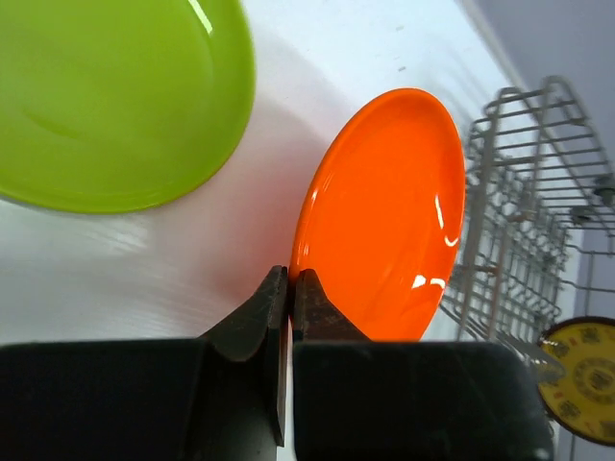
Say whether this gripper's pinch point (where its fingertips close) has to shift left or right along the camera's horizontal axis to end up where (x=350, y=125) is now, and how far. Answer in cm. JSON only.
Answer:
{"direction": "right", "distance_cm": 2.1}

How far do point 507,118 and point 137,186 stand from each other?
428mm

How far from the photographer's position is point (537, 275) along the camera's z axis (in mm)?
504

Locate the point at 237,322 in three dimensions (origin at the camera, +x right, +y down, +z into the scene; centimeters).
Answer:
(-1.8, 2.1, 9.2)

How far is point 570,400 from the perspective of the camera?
472 millimetres

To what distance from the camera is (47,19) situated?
150mm

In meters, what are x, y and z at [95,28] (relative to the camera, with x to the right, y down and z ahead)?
(-0.092, -0.089, 0.160)

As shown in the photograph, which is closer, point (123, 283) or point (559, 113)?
point (123, 283)

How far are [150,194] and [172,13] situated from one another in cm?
9.0

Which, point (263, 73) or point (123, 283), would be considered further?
point (263, 73)

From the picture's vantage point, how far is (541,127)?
0.264 meters

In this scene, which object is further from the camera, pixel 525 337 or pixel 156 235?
pixel 525 337

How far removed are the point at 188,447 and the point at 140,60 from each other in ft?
0.585

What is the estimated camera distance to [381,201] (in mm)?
192

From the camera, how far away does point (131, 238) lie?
176 mm

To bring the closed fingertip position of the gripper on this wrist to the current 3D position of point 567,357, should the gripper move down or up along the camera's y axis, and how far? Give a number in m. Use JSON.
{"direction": "down", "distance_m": 0.143}

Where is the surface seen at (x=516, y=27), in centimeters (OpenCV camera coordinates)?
(23.8, -24.1, 42.9)

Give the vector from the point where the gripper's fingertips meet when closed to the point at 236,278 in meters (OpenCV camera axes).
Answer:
(-0.035, 0.007, 0.063)

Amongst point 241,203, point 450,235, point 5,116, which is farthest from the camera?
point 450,235

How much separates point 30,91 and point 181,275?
0.099 m

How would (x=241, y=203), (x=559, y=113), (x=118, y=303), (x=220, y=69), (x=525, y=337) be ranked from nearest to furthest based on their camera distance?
(x=118, y=303)
(x=220, y=69)
(x=241, y=203)
(x=525, y=337)
(x=559, y=113)

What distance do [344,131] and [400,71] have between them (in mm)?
200

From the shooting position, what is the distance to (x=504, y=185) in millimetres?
427

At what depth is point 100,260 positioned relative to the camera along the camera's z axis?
16.7 cm

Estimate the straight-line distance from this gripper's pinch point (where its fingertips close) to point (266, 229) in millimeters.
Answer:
81

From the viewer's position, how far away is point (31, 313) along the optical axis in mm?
151

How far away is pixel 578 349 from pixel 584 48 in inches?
14.52
